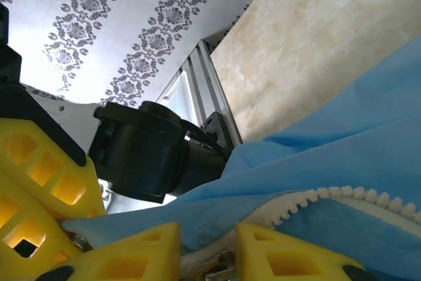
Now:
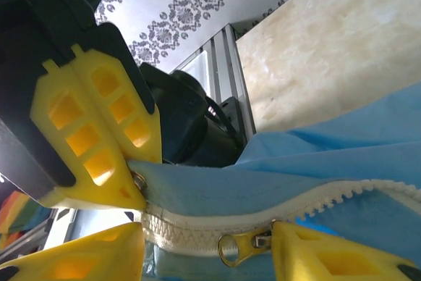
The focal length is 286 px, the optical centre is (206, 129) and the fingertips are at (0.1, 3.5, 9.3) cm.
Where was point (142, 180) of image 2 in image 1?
[83, 239]
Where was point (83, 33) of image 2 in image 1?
out of view
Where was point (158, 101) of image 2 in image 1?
[129, 138]
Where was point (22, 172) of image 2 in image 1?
out of view
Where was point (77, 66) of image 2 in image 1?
out of view
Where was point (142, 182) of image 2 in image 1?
[83, 241]
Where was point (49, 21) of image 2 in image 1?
out of view
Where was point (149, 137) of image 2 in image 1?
[85, 191]
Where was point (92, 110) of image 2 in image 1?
[6, 180]
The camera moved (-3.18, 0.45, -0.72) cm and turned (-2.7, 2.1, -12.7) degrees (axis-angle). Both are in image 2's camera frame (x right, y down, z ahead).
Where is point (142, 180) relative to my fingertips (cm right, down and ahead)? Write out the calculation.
In image 1: (83, 239)
Lens distortion: small
Corrected for the turn = (83, 239) rotated by (2.7, -2.1, 12.7) degrees = (52, 195)
Shift in x = 52 - 142 = -90 px
Pixels from centre = 52 - 206 = -154 px
Depth = (focal length * move right - pixels from centre * move ahead) / shift = (286 * (-3.18) - (-154) * (-0.72)) / (-90) = (-909.48 - 110.88) / (-90) = -1020.36 / (-90) = 11.3 cm
Right of the camera = (x - centre x) * depth / focal length = (142 - 206) * 11.3 / 286 = -2.5 cm
Down from the camera = (y - centre y) * depth / focal length = (180 - 129) * 11.3 / 286 = 2.0 cm
From the fingertips = (right, down, depth) - fingertips = (-2.5, 2.0, 11.3) - (0.1, 3.5, 9.3) = (-2.6, -1.5, 2.0) cm
Between the fingers? no
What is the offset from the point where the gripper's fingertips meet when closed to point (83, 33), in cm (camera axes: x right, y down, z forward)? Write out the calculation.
In image 1: out of view, so can't triangulate
Estimated depth: about 9.8 cm
Right of the camera = (x - centre x) * depth / focal length = (83 - 206) * 9.8 / 286 = -4.2 cm
Down from the camera = (y - centre y) * depth / focal length = (33 - 129) * 9.8 / 286 = -3.3 cm
From the fingertips = (right, down, depth) - fingertips = (-4.2, -3.3, 9.8) - (0.1, 3.5, 9.3) = (-4.3, -6.8, 0.5) cm
Between the fingers? no
